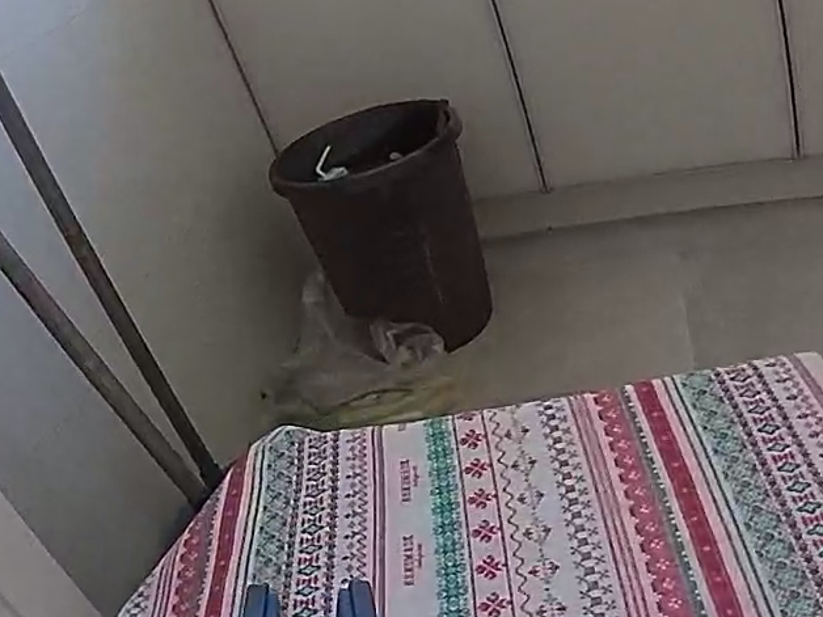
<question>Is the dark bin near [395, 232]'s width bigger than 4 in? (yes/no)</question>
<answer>Yes</answer>
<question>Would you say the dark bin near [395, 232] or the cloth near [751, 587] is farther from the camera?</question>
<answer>dark bin</answer>
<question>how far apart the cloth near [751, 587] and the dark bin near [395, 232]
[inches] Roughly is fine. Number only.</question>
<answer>27</answer>
